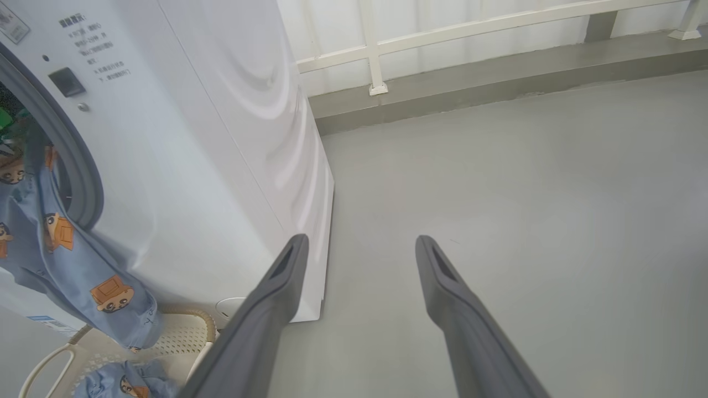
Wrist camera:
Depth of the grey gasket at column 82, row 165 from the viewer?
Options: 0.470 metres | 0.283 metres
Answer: 0.283 metres
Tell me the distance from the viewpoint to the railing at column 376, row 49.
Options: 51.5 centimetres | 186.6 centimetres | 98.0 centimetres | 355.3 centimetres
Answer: 98.0 centimetres
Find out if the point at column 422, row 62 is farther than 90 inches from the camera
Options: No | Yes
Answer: No
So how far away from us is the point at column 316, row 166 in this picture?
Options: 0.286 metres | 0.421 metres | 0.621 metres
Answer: 0.621 metres
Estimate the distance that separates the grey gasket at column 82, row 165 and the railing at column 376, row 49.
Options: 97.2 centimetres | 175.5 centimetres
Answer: 97.2 centimetres
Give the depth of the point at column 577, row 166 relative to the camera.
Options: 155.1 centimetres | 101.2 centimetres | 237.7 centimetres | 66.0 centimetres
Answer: 66.0 centimetres
